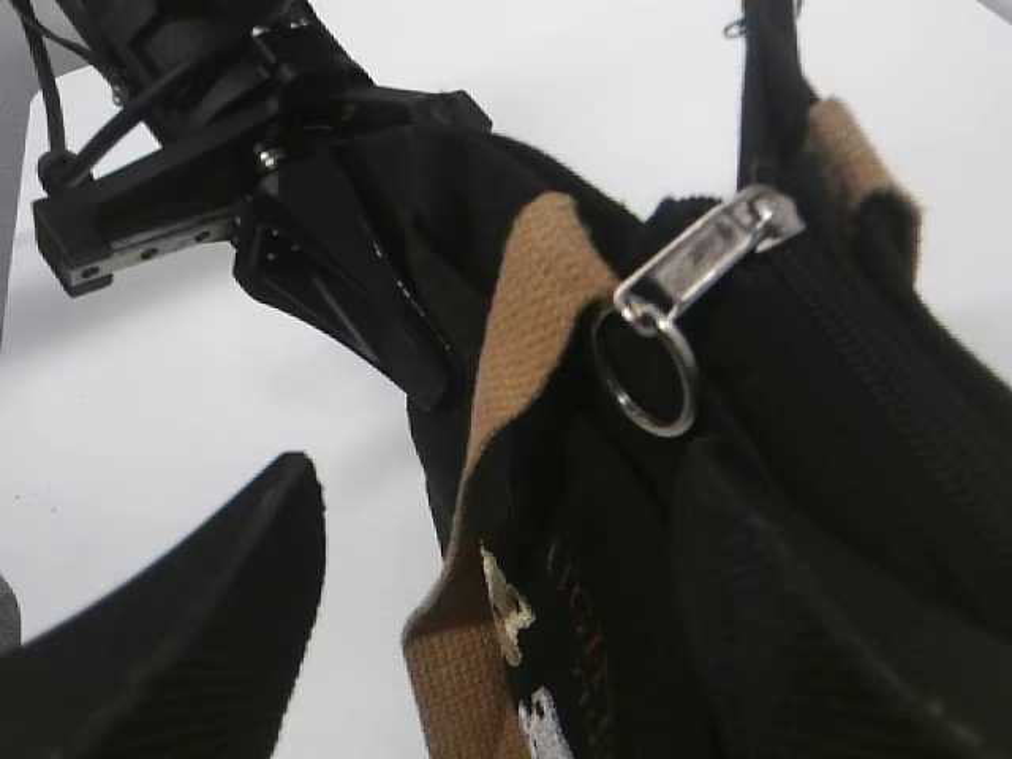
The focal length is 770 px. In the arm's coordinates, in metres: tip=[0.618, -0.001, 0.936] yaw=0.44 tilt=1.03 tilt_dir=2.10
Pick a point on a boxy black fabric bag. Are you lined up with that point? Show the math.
Boxy black fabric bag: at (601, 633)
Spot straight below the gripper: (545, 629)
Gap right in the picture ≈ 0.014 m
Gap up in the picture ≈ -0.005 m
Picture right, in the arm's axes = (cos(yaw), sin(yaw)) = (cos(0.44), sin(0.44)) = (0.905, 0.426)
Picture up, in the arm's axes = (-sin(yaw), cos(yaw)) = (-0.426, 0.905)
Move = gap right * picture right + gap up * picture up = 0.014 * (0.905, 0.426) + (-0.005) * (-0.426, 0.905) = (0.015, 0.001) m
Goal = tip + move = (0.618, -0.001) + (0.015, 0.001) = (0.633, 0.000) m
Length of the move = sqrt(0.015^2 + 0.001^2) = 0.015 m
Lined up (within 0.02 m)? 0.015 < 0.02, so yes
